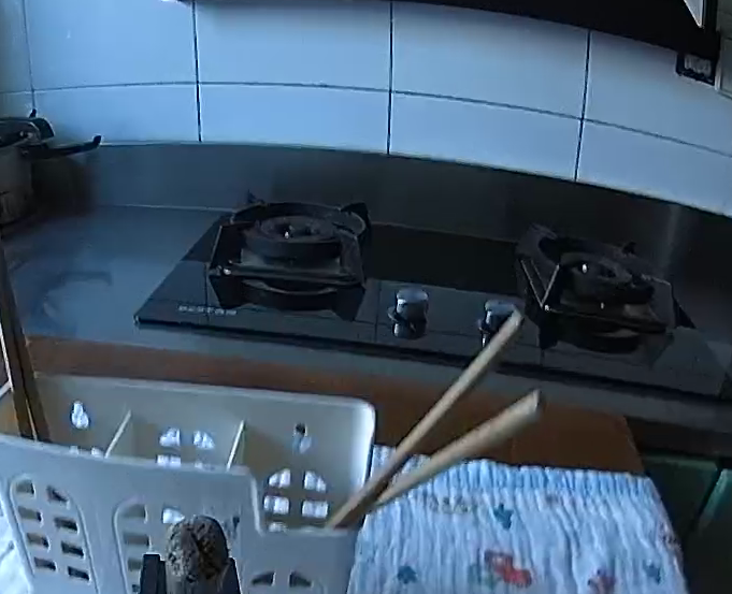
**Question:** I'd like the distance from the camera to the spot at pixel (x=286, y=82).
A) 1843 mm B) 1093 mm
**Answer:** B

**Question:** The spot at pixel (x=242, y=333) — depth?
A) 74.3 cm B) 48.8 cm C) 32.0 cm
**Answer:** A

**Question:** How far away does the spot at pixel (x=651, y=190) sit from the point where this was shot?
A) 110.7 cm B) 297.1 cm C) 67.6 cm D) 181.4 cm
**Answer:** A

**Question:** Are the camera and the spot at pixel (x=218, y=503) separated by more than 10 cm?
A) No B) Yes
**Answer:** B

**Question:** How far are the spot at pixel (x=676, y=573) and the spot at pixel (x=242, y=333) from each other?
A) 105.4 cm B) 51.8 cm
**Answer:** B

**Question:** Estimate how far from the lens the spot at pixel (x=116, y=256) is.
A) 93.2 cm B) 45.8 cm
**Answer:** A

